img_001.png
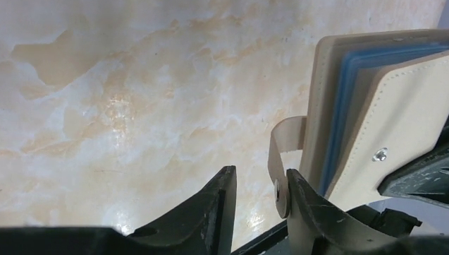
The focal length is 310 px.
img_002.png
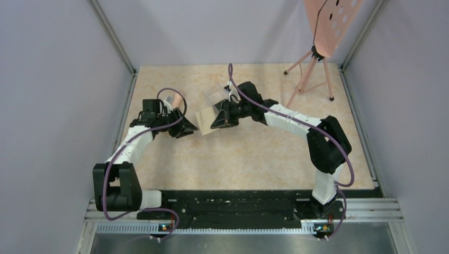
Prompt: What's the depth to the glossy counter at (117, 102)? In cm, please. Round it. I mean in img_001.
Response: 22cm

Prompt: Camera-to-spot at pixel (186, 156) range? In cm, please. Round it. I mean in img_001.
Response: 28cm

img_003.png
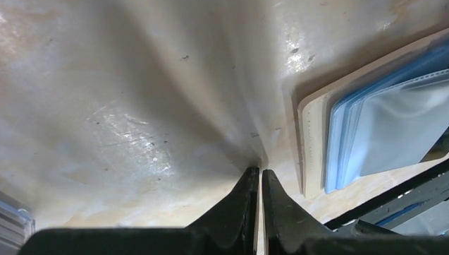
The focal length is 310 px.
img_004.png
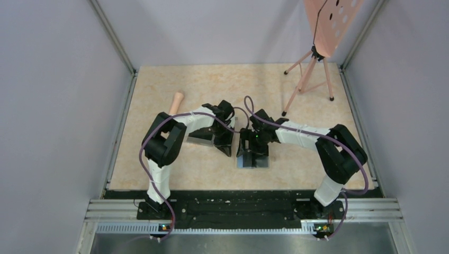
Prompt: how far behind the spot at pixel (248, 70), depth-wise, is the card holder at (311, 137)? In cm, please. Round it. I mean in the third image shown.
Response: 3cm

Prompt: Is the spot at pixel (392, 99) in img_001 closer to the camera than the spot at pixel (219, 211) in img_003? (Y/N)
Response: N

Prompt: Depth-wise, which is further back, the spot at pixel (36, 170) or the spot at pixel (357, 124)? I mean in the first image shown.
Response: The spot at pixel (36, 170)

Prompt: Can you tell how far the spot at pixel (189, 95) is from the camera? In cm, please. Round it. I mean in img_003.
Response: 10cm

